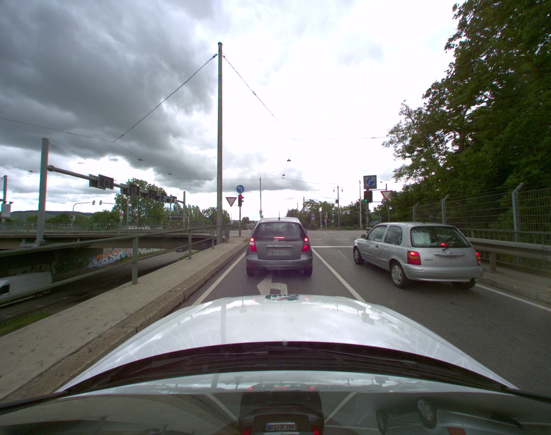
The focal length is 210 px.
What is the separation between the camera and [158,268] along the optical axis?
32532mm

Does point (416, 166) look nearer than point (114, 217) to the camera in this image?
Yes

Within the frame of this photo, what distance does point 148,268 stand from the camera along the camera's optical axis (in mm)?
36324

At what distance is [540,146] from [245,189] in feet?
48.3

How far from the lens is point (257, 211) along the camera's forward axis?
1710 inches

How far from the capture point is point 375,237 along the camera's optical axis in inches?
230

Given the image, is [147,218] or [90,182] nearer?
[90,182]

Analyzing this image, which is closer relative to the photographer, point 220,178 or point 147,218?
point 220,178

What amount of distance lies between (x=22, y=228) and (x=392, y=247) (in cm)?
2687

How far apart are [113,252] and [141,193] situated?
2299 cm

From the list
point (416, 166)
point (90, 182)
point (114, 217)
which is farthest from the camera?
point (114, 217)

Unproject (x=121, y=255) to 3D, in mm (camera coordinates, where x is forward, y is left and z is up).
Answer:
(45067, 34570, -8462)

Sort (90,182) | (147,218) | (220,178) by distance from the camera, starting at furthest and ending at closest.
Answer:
1. (147,218)
2. (90,182)
3. (220,178)

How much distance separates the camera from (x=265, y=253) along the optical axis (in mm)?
5173

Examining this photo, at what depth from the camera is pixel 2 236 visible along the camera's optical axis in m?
16.9

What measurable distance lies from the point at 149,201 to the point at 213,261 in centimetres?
8062

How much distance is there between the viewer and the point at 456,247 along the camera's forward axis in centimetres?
372

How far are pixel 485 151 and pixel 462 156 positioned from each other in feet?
2.59

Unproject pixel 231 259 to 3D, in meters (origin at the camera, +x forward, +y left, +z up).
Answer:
(7.40, 1.72, -1.53)

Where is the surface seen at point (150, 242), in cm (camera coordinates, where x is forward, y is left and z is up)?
(1831, 1143, -227)

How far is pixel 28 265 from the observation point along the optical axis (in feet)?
90.6

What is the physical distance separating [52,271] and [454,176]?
3673 cm

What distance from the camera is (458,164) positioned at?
9850 millimetres
